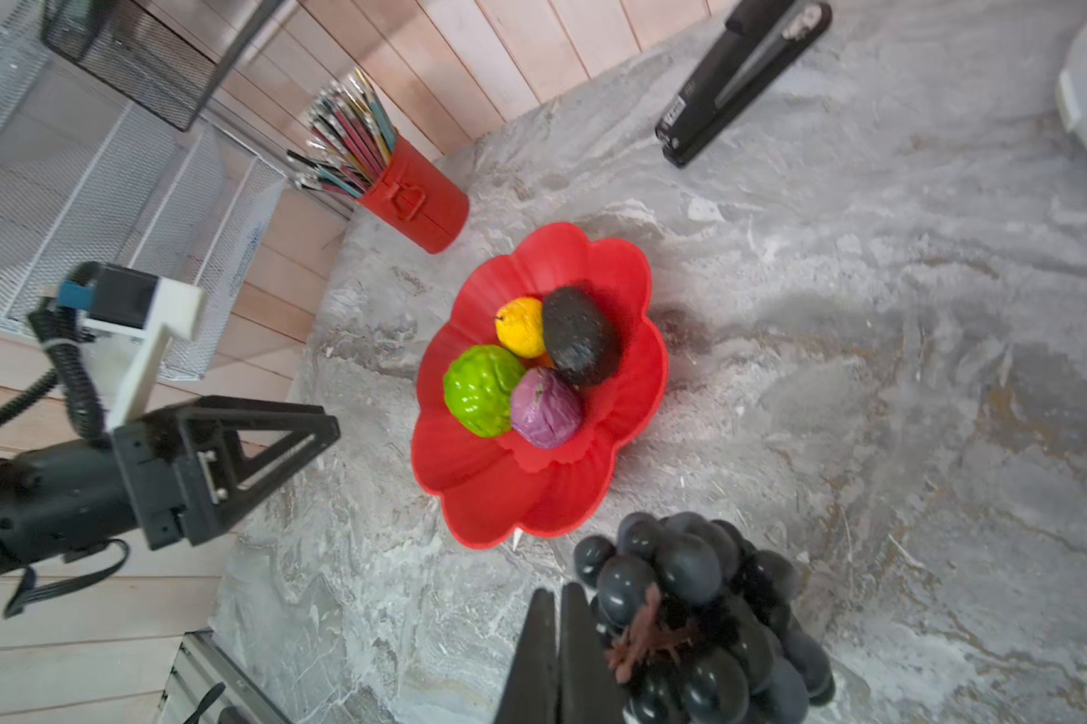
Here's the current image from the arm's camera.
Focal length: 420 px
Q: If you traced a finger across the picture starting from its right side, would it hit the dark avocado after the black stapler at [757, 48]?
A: Yes.
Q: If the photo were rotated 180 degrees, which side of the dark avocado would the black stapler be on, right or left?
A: Left.
